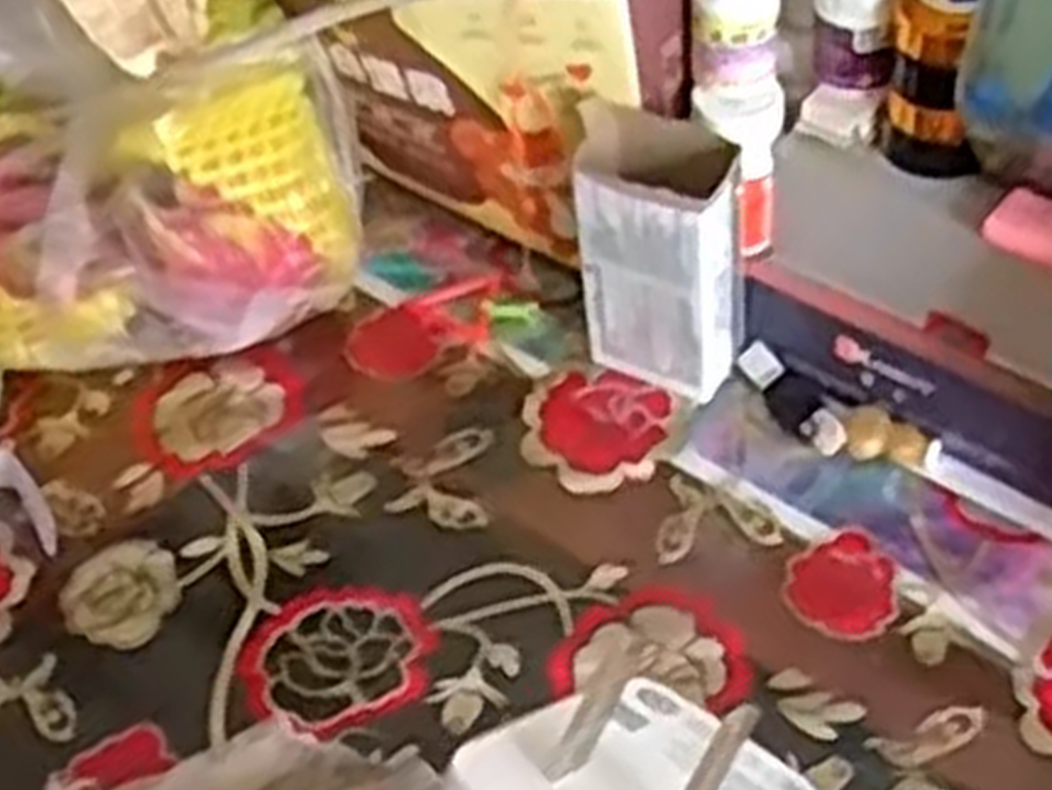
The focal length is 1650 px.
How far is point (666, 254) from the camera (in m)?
0.693
